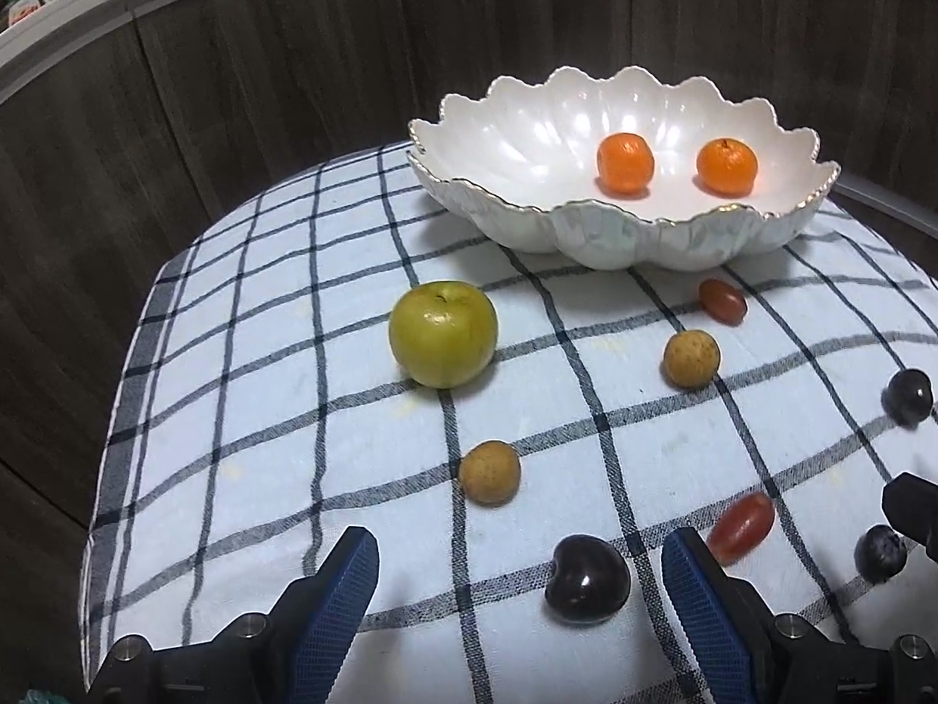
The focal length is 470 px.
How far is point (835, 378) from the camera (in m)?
0.20
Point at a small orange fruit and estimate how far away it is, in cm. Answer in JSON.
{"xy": [728, 164], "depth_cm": 27.0}
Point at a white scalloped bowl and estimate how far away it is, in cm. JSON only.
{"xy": [510, 160], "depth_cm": 33.1}
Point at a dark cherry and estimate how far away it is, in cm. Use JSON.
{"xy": [590, 574], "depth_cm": 13.3}
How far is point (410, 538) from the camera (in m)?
0.17
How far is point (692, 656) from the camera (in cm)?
13.0
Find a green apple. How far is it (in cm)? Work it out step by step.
Pixel: (442, 325)
Opposite edges: (389, 334), (497, 334)
Apparent size = 497 - 389 = 108 px
Physical size: about 4.5 cm
Distance = focal length * physical size / apparent size = 470 * 4.5 / 108 = 19.6 cm
